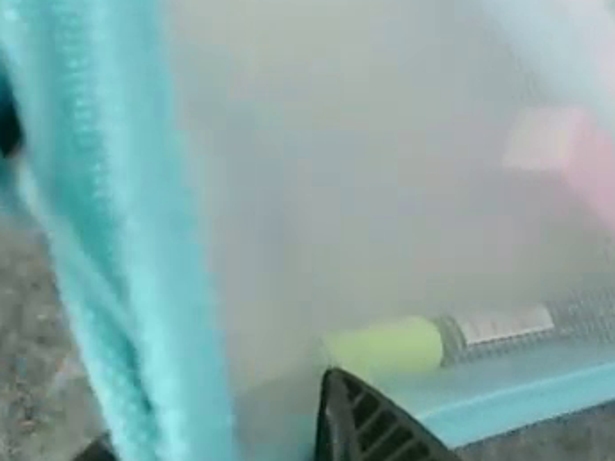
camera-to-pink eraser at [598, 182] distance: 20.8 cm
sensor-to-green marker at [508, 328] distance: 19.3 cm
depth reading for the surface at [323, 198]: 18.2 cm
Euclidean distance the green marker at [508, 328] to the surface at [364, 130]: 5.9 cm
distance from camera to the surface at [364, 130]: 18.9 cm
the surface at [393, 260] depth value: 18.5 cm
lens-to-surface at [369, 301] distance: 18.0 cm
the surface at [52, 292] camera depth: 20.4 cm
